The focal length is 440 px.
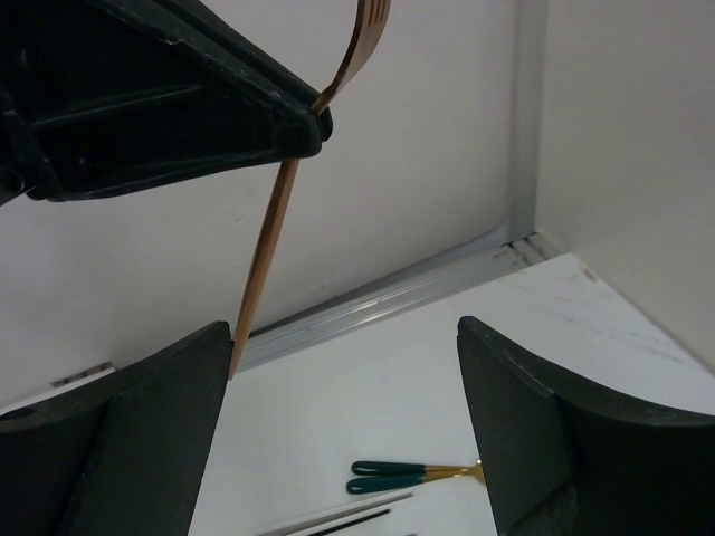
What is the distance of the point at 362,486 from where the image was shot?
476 millimetres

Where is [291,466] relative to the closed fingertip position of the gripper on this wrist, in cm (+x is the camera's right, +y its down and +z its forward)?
(-7.5, 21.0, 36.6)

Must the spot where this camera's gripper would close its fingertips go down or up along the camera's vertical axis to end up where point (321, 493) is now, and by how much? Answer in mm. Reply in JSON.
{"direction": "down", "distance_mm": 226}

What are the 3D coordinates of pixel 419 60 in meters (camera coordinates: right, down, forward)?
(0.080, -0.282, 0.587)

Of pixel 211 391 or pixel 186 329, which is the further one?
pixel 186 329

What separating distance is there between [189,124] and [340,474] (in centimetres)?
45.7

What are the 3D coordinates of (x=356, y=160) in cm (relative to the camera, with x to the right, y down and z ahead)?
(-0.4, -16.2, 64.6)

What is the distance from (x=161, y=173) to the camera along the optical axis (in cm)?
14.1

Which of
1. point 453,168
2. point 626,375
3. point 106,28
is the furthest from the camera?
point 453,168

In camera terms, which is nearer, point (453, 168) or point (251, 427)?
point (251, 427)

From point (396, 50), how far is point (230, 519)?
0.598 m

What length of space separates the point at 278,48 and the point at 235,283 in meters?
0.352

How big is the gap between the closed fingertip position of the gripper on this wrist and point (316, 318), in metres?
0.569

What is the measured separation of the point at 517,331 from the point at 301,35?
0.463 m

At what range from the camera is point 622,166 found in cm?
51.6

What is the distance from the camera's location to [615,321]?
575 mm

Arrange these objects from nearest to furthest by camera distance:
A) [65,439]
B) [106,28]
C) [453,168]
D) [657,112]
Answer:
[65,439]
[106,28]
[657,112]
[453,168]

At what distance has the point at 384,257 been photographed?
0.784 m

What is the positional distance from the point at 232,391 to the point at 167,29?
1.853 ft

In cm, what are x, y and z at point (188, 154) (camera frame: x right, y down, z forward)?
(-5.4, -3.6, 13.7)

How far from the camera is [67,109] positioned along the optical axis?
0.130m

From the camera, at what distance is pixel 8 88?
0.119 metres

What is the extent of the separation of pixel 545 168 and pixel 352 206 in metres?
0.299

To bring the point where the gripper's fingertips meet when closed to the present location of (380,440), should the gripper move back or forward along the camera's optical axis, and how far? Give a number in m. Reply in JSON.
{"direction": "forward", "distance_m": 0.369}

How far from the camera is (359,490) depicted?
47.4 cm

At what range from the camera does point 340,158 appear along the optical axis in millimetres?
634

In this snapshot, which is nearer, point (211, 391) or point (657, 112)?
point (211, 391)
